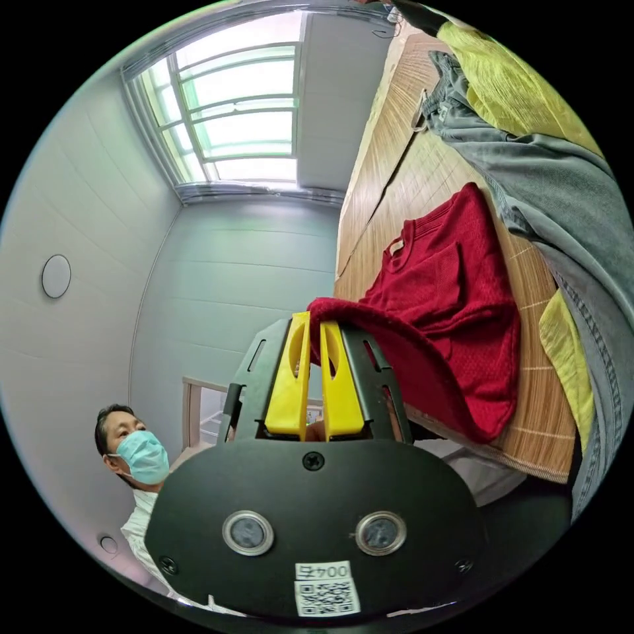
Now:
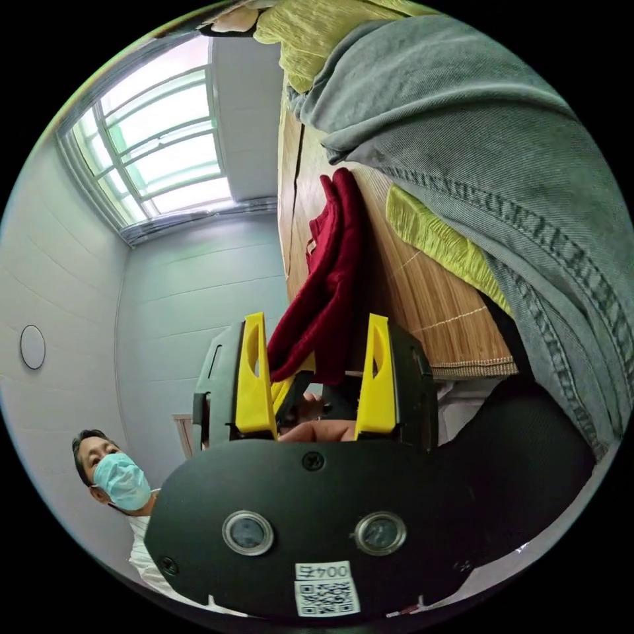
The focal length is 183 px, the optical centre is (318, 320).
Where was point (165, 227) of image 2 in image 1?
[222, 193]
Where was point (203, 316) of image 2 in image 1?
[241, 290]
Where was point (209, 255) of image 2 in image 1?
[260, 232]
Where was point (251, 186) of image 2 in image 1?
[319, 175]
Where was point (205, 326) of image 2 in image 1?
[241, 301]
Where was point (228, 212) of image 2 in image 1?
[289, 194]
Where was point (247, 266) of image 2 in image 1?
[295, 254]
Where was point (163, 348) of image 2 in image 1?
[194, 310]
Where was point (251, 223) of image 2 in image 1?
[311, 212]
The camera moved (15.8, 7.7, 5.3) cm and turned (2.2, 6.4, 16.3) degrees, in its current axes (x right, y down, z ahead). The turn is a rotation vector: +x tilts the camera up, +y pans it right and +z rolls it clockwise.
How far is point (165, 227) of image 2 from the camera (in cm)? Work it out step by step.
Match in image 1: (222, 193)
Lens distortion: too large to triangulate
Estimated depth ~ 202.6 cm
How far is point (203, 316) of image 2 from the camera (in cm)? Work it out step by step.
Match in image 1: (241, 290)
Lens distortion: too large to triangulate
Estimated depth ~ 201.7 cm
